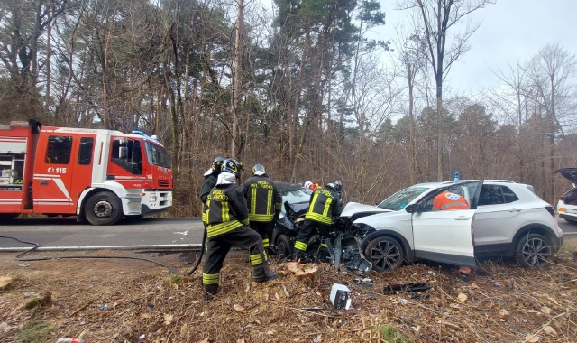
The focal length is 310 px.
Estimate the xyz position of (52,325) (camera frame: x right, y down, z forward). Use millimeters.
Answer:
(-2318, 1511, 3092)

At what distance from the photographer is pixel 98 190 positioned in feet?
29.6

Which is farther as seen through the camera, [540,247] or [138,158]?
[138,158]

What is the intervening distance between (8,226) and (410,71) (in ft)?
56.0

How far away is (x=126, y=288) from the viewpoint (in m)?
3.99

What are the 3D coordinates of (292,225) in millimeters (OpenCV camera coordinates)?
(72, 946, 5547)

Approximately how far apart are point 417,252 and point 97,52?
53.9 feet

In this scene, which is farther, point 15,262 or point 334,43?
point 334,43

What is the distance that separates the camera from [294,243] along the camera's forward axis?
540 cm

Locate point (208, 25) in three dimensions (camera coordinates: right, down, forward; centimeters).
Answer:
(-341, -622, 1344)

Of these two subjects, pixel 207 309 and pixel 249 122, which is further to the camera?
pixel 249 122

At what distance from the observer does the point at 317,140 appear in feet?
56.3

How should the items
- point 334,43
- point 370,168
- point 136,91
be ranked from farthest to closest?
1. point 334,43
2. point 136,91
3. point 370,168

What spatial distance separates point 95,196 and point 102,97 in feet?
25.2

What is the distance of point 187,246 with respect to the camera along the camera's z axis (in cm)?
652

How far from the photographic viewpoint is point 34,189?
28.3 feet

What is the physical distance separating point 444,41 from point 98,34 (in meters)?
16.4

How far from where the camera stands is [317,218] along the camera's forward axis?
499 cm

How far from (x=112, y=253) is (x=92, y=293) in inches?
89.7

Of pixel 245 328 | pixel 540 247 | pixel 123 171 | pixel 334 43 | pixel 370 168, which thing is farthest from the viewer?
pixel 334 43

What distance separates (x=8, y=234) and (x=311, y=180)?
1113 cm

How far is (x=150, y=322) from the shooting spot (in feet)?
10.4

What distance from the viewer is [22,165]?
28.7 ft
